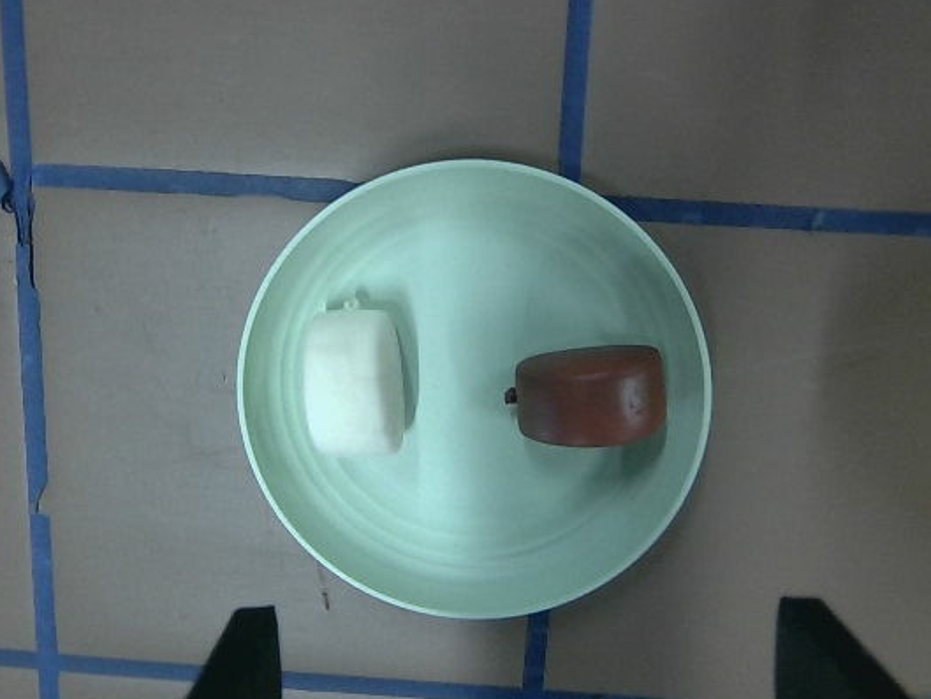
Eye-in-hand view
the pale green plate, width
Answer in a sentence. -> I'd estimate 7.8 in.
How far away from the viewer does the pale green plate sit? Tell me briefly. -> Close to 13.8 in.
